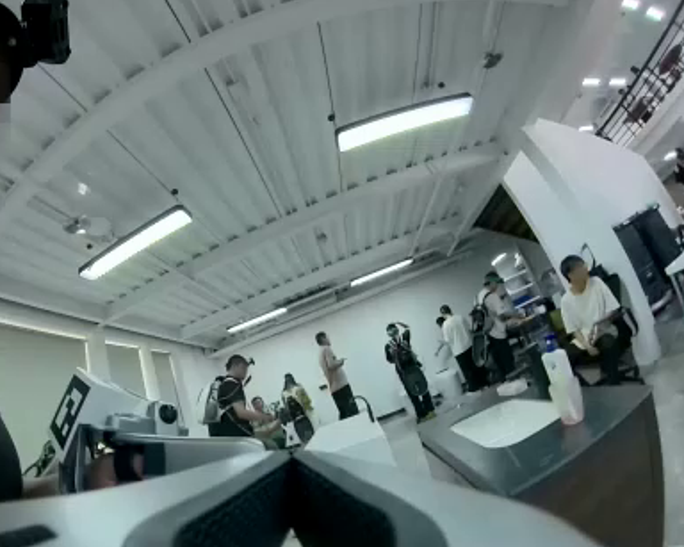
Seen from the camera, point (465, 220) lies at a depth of 4.3 m.
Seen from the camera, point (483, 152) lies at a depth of 3.0 m.
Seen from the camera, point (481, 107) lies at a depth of 2.5 m.
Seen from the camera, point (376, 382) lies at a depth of 4.6 m.
